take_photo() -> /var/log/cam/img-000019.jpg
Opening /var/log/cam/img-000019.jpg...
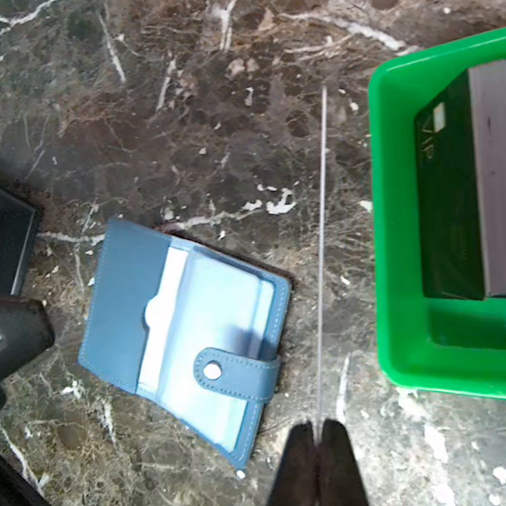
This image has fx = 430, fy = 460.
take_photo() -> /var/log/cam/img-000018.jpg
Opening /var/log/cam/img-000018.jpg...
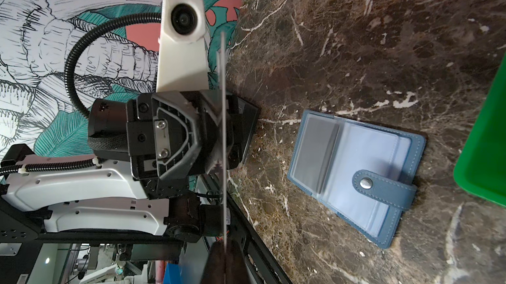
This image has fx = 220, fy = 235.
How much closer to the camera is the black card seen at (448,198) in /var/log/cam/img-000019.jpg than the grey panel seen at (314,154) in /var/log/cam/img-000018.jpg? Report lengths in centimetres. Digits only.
11.1
